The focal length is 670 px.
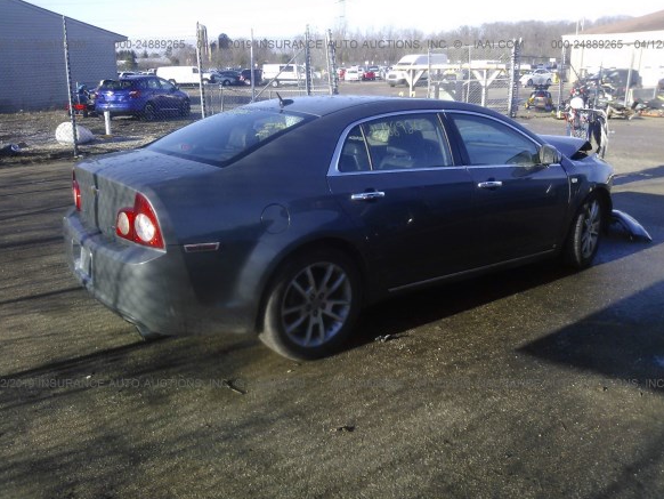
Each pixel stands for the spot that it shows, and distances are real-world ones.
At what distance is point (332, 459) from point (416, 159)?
2.35 metres

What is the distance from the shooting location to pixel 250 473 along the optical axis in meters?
3.13

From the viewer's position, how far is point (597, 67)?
124ft

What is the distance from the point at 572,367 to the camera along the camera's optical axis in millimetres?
4267

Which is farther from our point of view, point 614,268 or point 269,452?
point 614,268

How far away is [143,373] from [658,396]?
3.07 metres

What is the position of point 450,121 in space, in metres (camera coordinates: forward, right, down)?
(5.05, 0.89, -0.96)

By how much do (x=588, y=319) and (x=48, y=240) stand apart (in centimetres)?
528

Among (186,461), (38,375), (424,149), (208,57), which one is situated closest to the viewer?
(186,461)

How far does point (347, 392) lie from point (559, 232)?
2.84 m

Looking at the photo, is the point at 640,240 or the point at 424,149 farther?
the point at 640,240

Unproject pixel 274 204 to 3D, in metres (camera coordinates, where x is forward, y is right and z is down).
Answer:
(3.98, -0.34, -0.27)

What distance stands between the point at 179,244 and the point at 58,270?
281 centimetres

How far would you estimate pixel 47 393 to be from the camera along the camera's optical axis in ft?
12.6

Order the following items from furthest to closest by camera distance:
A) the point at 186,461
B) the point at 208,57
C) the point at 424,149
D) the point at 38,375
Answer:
the point at 208,57
the point at 424,149
the point at 38,375
the point at 186,461

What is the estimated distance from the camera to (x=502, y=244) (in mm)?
5282

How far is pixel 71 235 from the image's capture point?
4.47 meters

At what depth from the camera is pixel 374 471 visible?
3.15 metres

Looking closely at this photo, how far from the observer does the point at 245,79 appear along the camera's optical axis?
49.4m

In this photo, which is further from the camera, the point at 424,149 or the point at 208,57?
the point at 208,57

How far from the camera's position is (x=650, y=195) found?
996cm

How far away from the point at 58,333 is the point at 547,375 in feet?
10.7

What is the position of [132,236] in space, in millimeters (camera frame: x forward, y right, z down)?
(3849, -1147, -73)
